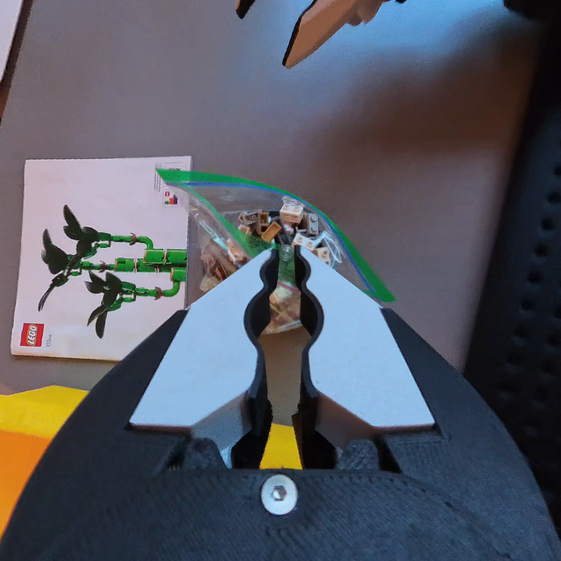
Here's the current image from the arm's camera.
Question: Quick one: depth of point 235,283?
A. 0.182 m B. 0.508 m C. 0.109 m D. 0.304 m
Answer: C. 0.109 m

Question: Find out if point 421,304 is farther than 0.1 m from the camera
A. No B. Yes
Answer: B. Yes

Question: Please compute the straight-line distance between point 281,258 and point 235,283.
A. 0.044 m B. 0.073 m C. 0.122 m
Answer: B. 0.073 m

Question: Compute the depth of point 227,154 in camera coordinates.
A. 0.630 m B. 0.295 m C. 0.138 m
Answer: B. 0.295 m

Question: Need to know the nearer one: point 281,258 or point 0,497.
A. point 281,258 B. point 0,497
Answer: A. point 281,258

Question: Give me the range from the camera to point 482,143.
A. 0.129 m B. 0.064 m C. 0.031 m D. 0.263 m
Answer: D. 0.263 m

